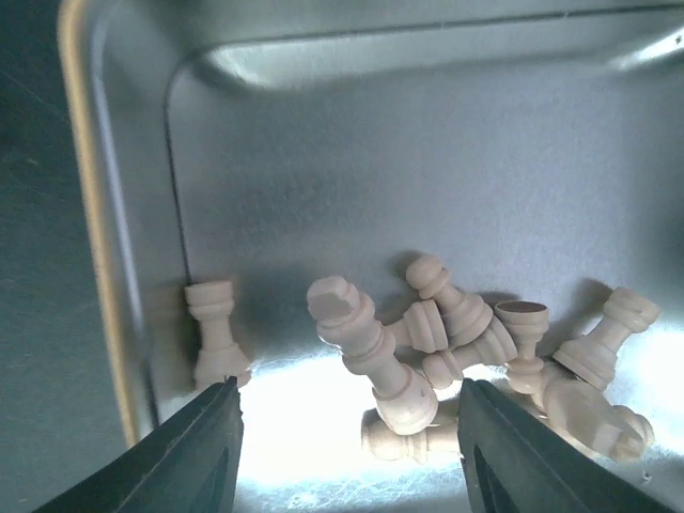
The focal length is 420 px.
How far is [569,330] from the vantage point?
0.140 metres

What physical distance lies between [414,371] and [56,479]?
126mm

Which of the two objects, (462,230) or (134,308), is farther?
(462,230)

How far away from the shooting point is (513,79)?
130 mm

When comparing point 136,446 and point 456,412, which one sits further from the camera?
point 456,412

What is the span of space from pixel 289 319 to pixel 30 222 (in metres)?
0.087

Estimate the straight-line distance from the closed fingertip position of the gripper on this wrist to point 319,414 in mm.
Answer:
48

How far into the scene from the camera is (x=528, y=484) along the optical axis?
0.060 m

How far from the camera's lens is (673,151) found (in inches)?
5.32

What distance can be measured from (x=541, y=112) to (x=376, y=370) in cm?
9.5

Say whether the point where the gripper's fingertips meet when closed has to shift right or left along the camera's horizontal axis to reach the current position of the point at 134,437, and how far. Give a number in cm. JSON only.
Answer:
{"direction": "left", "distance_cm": 4.3}

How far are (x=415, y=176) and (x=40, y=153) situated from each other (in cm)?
11.7

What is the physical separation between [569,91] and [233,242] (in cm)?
11.6

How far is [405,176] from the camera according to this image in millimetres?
131

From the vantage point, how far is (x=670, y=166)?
0.136 m

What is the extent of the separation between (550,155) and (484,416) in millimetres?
94

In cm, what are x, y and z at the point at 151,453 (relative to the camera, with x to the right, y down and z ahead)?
(-2.7, 2.9, 6.1)

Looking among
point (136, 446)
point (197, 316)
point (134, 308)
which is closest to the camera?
point (136, 446)

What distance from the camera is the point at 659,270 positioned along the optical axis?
0.140 metres

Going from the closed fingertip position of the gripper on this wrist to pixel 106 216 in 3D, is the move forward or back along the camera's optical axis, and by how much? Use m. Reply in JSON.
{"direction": "back", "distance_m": 0.017}

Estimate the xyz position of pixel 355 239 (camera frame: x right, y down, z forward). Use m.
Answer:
(0.006, -0.006, 0.133)

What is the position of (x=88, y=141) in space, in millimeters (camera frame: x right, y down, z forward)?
(-45, -21, 75)

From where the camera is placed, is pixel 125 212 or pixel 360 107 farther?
pixel 360 107

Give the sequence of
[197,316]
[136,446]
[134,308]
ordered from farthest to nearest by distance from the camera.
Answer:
[197,316] > [134,308] > [136,446]

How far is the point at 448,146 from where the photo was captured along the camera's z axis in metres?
0.131

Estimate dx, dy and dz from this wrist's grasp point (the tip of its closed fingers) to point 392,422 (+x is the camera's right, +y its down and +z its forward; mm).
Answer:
(13, 15, 27)

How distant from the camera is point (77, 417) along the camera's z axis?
138mm
